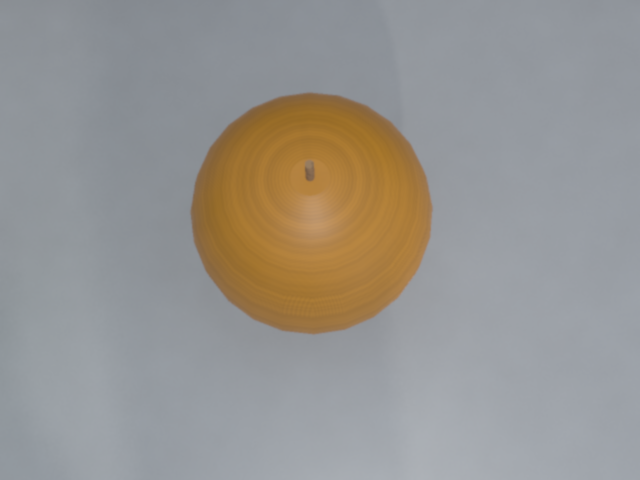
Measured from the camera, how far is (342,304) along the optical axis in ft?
0.74

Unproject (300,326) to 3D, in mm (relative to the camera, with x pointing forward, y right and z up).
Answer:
(235, -6, -26)

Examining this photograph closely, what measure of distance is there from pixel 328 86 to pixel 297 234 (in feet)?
0.34

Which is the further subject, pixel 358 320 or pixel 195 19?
pixel 195 19

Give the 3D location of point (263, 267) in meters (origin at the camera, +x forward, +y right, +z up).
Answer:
(0.219, -0.016, -0.008)

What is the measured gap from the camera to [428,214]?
237 millimetres

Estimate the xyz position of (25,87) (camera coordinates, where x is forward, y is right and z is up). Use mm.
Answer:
(301, -115, 59)

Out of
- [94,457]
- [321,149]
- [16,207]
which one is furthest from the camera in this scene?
[16,207]

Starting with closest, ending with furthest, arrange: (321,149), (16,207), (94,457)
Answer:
(321,149) → (94,457) → (16,207)

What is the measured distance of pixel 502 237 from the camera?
0.936 ft

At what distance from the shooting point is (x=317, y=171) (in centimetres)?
21.7

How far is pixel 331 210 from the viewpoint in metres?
0.21

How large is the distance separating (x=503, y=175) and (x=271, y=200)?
0.11 meters

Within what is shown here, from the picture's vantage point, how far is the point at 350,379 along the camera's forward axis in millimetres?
272

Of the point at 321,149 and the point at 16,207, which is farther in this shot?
the point at 16,207

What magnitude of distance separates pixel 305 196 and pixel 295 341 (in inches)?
3.06

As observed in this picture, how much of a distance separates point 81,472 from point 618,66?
0.821ft

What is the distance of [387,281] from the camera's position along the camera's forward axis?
22.8 cm

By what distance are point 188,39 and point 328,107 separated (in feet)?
0.34

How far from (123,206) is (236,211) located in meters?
0.09

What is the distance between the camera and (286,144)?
22.0 centimetres

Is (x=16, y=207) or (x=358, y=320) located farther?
(x=16, y=207)

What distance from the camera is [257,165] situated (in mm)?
220
